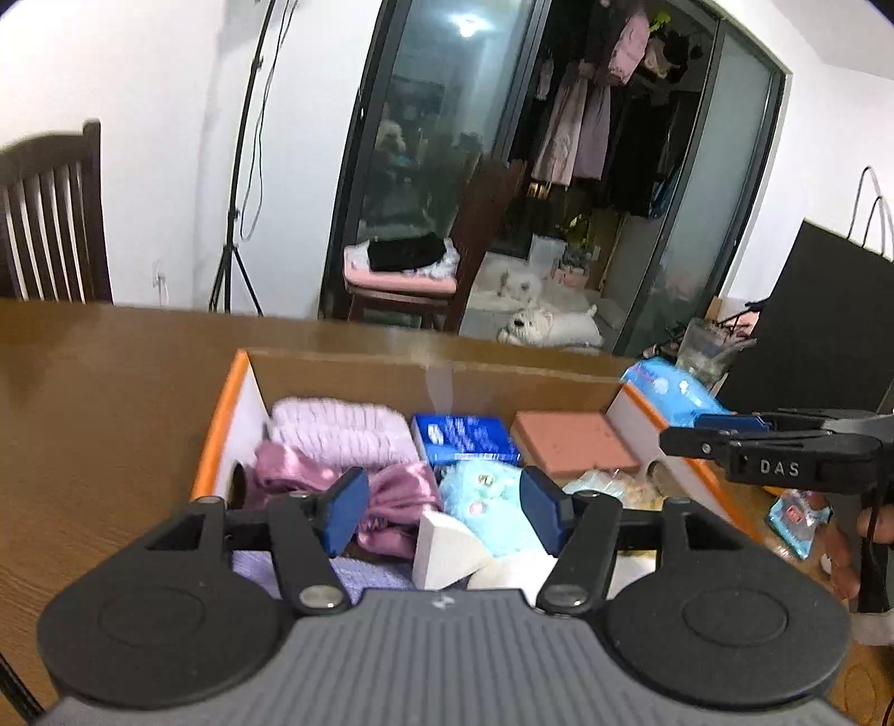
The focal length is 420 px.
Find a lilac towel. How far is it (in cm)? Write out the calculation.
Position in the image: (336, 430)
Endpoints: (269, 423), (415, 444)
Span in pixels = sqrt((415 - 269)**2 + (444 - 423)**2) = 148 px
Physical span ~ 10.0 cm
Depth = focal length * physical span / span in pixels = 420 * 10.0 / 148 = 28.4 cm
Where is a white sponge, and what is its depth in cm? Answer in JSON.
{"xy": [447, 553], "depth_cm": 19.9}
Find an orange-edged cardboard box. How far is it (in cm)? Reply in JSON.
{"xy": [235, 402], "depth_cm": 22.2}
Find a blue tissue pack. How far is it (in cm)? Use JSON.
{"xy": [464, 439], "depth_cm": 31.1}
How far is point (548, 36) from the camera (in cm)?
190.0
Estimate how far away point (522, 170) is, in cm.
126.9
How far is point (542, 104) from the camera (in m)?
2.514
